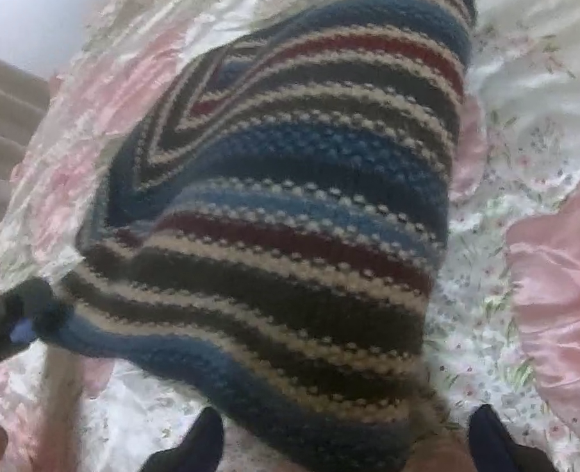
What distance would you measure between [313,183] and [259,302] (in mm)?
44

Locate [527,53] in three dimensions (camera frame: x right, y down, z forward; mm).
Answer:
(129, -113, 180)

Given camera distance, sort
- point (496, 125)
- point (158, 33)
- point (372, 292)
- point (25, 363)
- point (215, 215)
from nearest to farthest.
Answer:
point (372, 292) < point (215, 215) < point (496, 125) < point (25, 363) < point (158, 33)

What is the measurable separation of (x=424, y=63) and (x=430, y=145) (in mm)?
39

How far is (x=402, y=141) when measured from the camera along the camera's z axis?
0.429 ft

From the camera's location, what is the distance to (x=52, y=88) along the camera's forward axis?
780 millimetres

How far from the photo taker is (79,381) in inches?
12.21

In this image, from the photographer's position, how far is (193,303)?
15.2 centimetres

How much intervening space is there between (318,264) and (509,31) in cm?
19.4

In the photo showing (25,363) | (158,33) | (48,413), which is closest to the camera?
(48,413)

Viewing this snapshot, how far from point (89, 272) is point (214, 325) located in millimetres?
115

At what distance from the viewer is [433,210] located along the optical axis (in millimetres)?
132

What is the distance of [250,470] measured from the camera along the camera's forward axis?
7.32 inches

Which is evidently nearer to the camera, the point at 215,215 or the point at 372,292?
the point at 372,292

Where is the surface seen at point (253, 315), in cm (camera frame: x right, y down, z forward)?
(-1.3, 2.7, 13.5)

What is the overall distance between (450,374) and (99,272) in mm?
193

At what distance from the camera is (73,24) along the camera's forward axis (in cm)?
129.5

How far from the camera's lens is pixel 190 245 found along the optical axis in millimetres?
158

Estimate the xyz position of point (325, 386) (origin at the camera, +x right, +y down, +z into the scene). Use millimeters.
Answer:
(11, 48, 119)

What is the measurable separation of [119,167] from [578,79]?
0.30 m

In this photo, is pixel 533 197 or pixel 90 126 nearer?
pixel 533 197

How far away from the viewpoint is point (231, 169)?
0.15 metres

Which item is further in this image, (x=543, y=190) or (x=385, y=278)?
(x=543, y=190)
